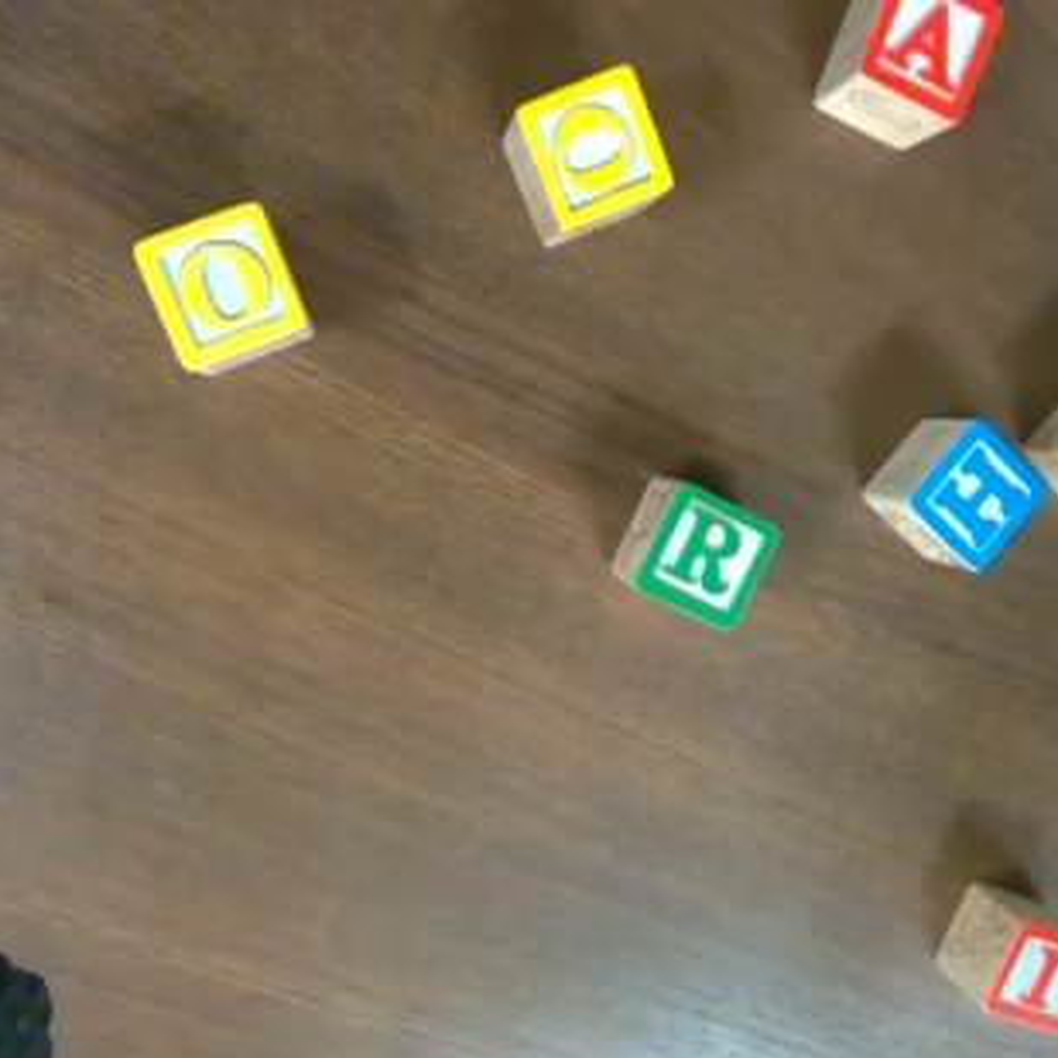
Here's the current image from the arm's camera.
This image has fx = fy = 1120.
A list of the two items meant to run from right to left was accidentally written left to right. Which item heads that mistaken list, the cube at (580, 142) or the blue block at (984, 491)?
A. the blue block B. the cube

B

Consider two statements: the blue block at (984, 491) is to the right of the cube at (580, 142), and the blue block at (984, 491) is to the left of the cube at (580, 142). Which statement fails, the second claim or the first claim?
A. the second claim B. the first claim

A

